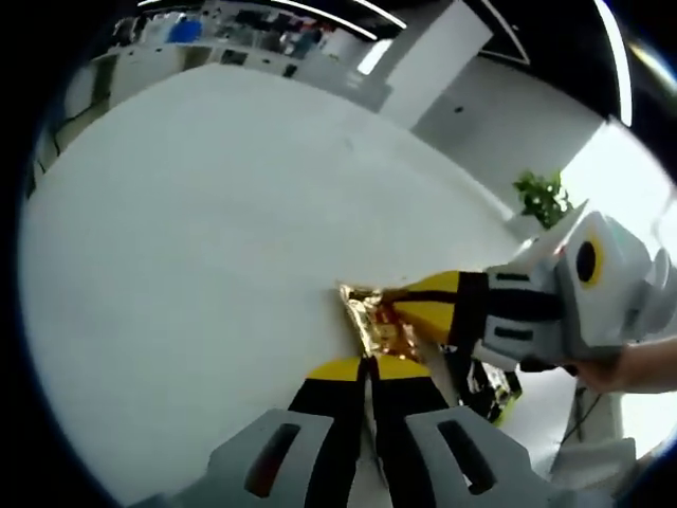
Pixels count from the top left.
**is the spot at (215, 307) further away than 2 in from cam
(Y/N)**
Y

**what depth is the spot at (317, 207) at**
7.7 in

**The spot at (207, 164) — depth?**
6.0 in

**The spot at (367, 110) or the spot at (441, 213), farther from camera?**
the spot at (367, 110)

**What's the z-distance of the spot at (495, 116) from the camera?**
78.1 in

